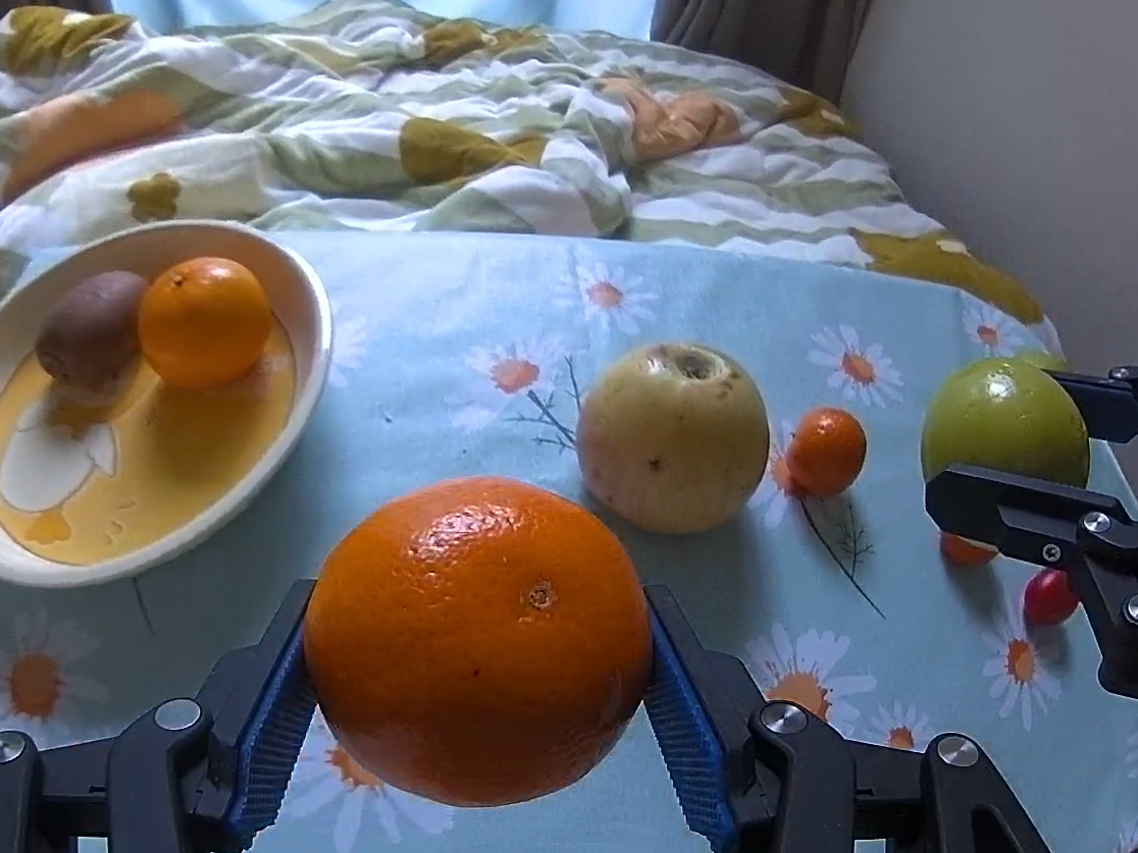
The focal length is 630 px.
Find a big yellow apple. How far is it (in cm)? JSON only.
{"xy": [672, 438], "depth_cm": 19.9}
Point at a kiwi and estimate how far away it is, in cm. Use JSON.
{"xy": [91, 326], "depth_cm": 23.7}
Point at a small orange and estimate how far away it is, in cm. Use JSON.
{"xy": [205, 323], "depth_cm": 22.6}
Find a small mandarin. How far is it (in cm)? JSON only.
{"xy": [825, 450], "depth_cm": 23.1}
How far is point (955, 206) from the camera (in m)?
0.809
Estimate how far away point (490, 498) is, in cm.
9.9
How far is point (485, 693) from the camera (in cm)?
8.0
